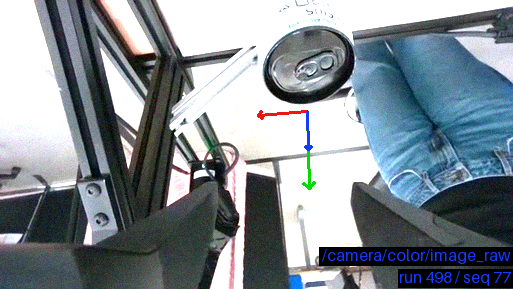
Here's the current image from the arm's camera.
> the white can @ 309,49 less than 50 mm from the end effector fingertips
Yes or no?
no
